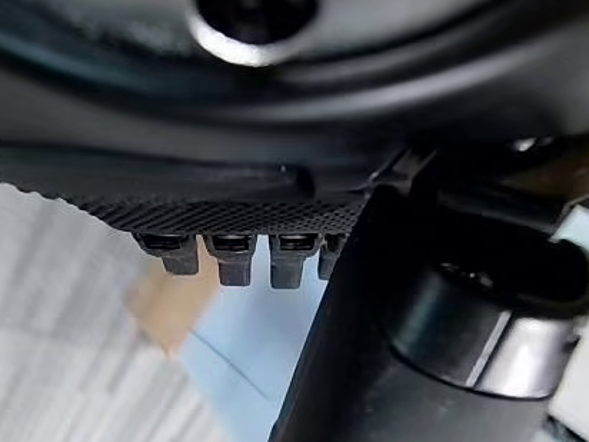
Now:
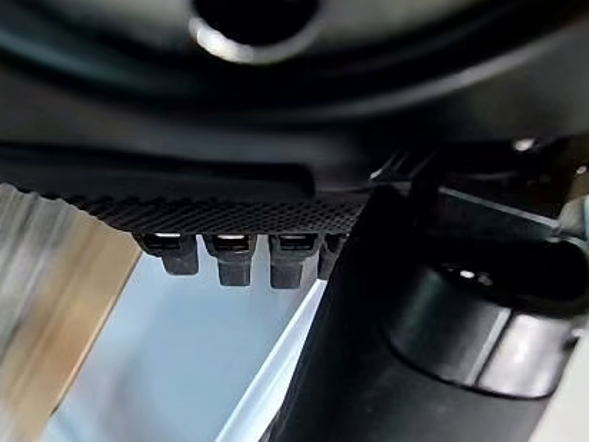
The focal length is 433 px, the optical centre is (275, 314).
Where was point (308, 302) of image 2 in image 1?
hidden
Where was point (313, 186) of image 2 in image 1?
on the gripper
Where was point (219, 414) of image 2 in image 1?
hidden
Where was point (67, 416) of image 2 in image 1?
[201, 332]
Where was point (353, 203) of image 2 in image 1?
on the gripper
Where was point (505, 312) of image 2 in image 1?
on the gripper
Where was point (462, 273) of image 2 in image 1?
on the gripper
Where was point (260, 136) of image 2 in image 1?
on the gripper
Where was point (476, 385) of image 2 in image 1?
on the gripper
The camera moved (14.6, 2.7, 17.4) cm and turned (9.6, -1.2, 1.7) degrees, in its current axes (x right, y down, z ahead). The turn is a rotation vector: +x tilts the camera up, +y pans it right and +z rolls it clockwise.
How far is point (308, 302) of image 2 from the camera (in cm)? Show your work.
Match in image 1: hidden, so can't triangulate
Depth ≈ 31.7 cm
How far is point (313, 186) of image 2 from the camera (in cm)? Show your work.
Match in image 1: it moves with the camera, so can't triangulate
Depth ≈ 5.9 cm
